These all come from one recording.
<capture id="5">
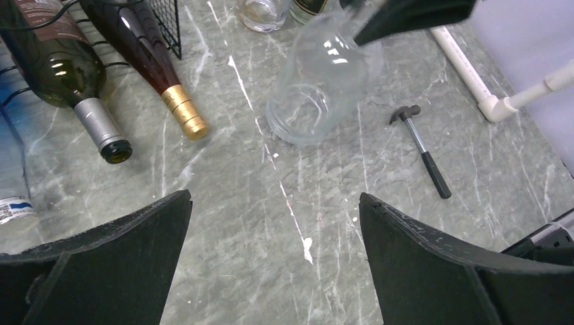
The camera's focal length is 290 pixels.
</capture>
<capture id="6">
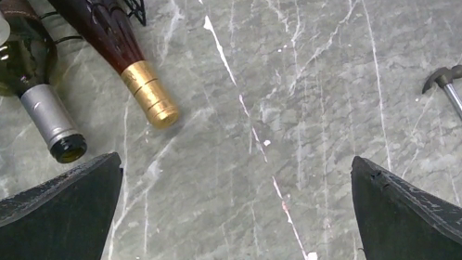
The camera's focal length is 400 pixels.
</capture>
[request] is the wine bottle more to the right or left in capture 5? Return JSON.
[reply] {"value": "left"}
